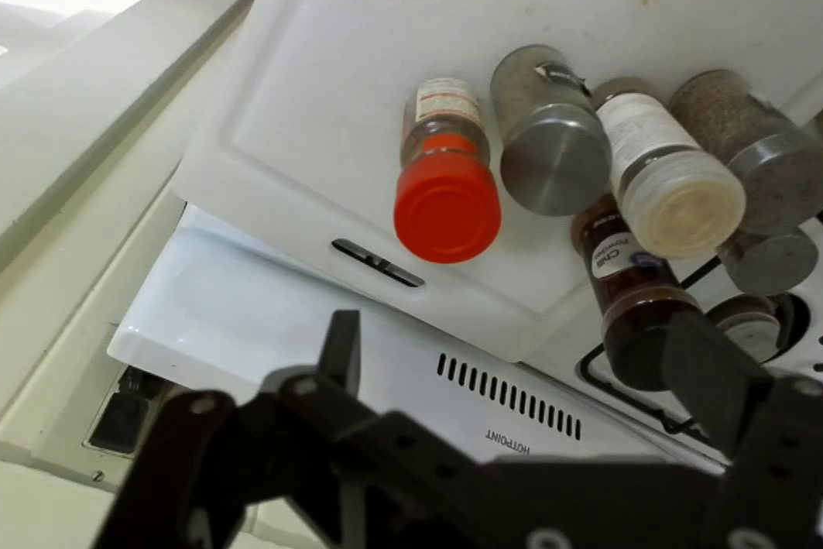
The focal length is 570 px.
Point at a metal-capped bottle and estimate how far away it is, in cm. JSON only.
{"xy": [553, 132], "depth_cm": 22.2}
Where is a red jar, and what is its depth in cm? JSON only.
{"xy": [446, 127], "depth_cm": 25.1}
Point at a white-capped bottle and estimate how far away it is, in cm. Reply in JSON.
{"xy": [659, 161], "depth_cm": 23.5}
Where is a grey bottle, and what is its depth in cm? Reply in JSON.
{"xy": [752, 146], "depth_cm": 24.3}
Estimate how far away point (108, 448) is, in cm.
35.5
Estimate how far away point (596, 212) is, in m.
0.336
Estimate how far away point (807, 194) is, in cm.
24.3
